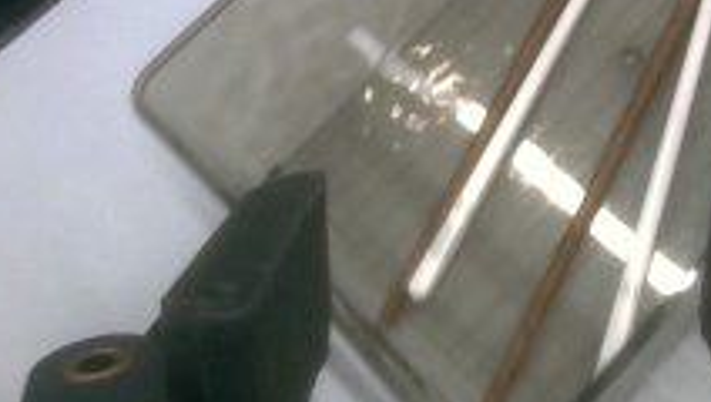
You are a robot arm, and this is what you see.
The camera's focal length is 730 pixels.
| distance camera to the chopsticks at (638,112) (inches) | 9.4 |
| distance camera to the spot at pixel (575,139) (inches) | 9.6 |
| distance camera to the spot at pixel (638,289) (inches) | 8.6 |
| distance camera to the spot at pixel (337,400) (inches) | 9.6 |
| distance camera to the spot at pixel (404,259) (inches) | 9.9 |
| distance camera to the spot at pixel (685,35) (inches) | 9.5 |
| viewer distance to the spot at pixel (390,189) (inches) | 10.4 |
